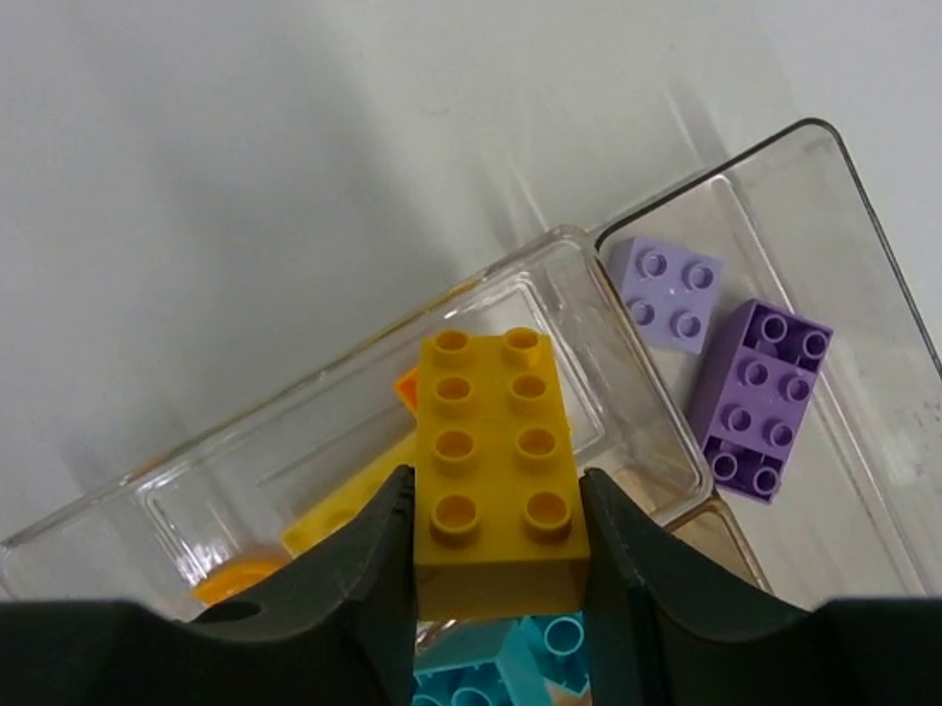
**Question:** If a scanner swept across the photo starting from its right edge, which would it reach first, the yellow brick located at [500, 529] or the purple block located at [669, 283]?
**Answer:** the purple block

**Question:** If this image were projected onto a thin screen and watched from behind the screen, would the purple block located at [669, 283] appear to the left or right of the yellow brick located at [500, 529]?
**Answer:** left

**Question:** Sorting by position in the frame with the highest in the image listed first, which of the yellow brick located at [500, 529] or the purple block located at [669, 283] comes first?
**Answer:** the purple block

